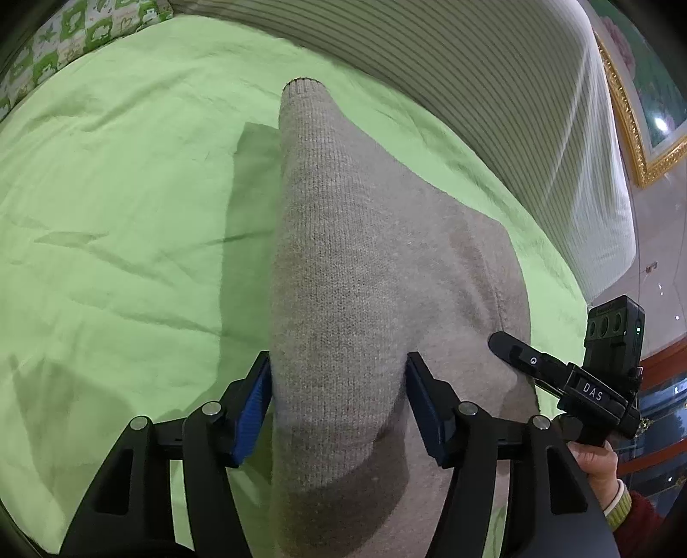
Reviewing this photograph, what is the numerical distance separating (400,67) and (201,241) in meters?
0.305

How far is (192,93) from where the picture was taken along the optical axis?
0.492ft

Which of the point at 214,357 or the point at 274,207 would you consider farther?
the point at 274,207

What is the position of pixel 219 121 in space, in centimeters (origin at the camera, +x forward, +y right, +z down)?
(16.0, -9.4, -12.7)

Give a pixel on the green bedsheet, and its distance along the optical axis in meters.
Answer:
(120,206), 0.111 meters

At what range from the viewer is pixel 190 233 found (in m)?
0.132

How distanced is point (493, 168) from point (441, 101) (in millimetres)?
149

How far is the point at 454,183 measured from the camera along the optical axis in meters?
0.304

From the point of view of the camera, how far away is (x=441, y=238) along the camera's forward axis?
0.568ft

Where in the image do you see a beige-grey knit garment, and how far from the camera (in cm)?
[344, 266], 9.9 cm

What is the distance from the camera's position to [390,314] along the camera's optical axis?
104 millimetres

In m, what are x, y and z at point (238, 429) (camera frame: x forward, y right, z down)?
(0.065, -0.030, 0.043)

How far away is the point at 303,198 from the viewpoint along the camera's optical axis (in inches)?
4.25

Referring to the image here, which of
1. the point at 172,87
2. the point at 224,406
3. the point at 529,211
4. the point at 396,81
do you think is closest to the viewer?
the point at 224,406

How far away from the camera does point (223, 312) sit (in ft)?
0.428

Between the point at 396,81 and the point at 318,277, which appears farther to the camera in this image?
the point at 396,81

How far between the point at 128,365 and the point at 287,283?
0.304 ft

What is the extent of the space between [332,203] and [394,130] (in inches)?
8.85

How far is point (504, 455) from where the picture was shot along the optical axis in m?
0.059
